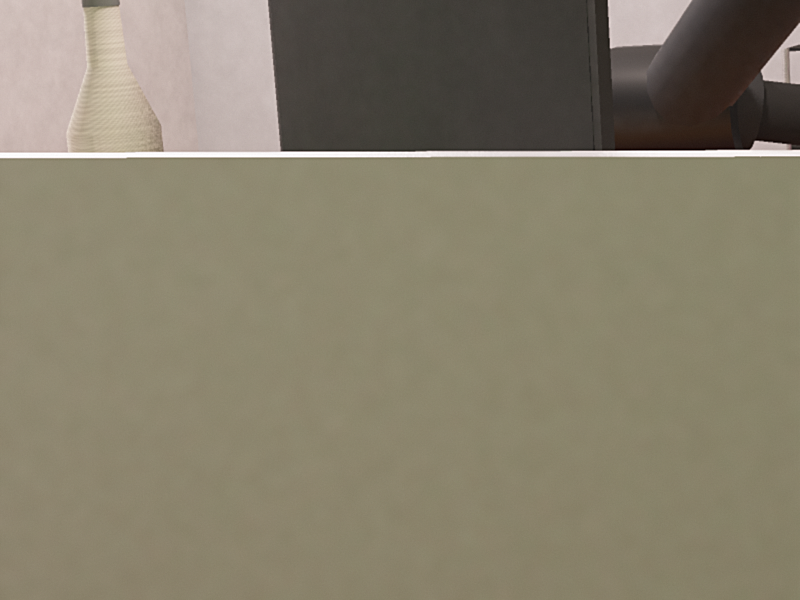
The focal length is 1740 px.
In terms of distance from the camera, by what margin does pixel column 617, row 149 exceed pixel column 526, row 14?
Approx. 0.6 m
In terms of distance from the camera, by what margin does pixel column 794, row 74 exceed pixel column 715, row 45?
Approx. 2.7 m
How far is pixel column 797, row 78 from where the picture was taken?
Approx. 4.1 m
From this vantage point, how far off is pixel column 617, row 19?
Approx. 4.3 m
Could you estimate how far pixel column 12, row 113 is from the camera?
Approx. 4.3 m
